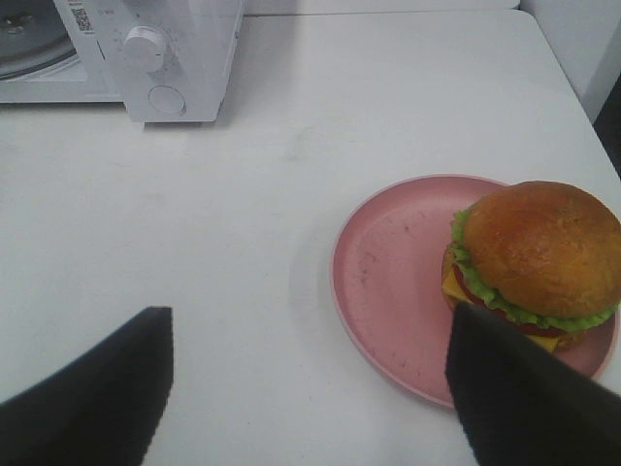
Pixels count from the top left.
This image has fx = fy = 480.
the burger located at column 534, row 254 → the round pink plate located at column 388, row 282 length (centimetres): 12.7
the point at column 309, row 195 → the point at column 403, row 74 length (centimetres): 22.8
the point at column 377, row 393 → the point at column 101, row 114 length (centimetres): 43.7
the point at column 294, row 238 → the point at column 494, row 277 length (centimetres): 18.2
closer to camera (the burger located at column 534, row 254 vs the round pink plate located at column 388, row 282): burger
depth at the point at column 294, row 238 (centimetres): 43.9
